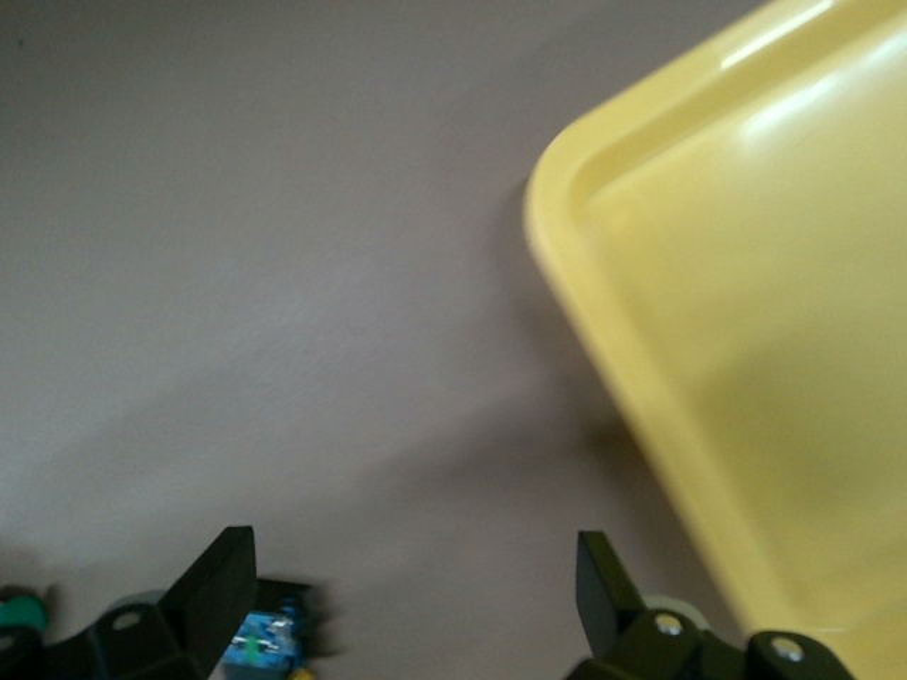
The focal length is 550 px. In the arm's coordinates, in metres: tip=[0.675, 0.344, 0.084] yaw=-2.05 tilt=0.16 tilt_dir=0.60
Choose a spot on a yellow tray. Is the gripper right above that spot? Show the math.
Yellow tray: at (716, 216)
Going straight down, the gripper lands at: (459, 462)
Offset right in the picture ≈ 0.113 m
Offset up in the picture ≈ 0.110 m
Picture right, in the arm's axes = (cos(yaw), sin(yaw)) = (cos(-2.05), sin(-2.05)) = (-0.461, -0.887)
Picture up, in the arm's axes = (-sin(yaw), cos(yaw)) = (0.887, -0.461)
Move = offset right × picture right + offset up × picture up = 0.113 × (-0.461, -0.887) + 0.110 × (0.887, -0.461) = (0.045, -0.151) m
Goal = tip + move = (0.675, 0.344) + (0.045, -0.151) = (0.720, 0.193) m
Length of the move = √(0.045² + (-0.151)²) = 0.158 m
Lined up (within 0.02 m)? 0.158 ≥ 0.02, so no
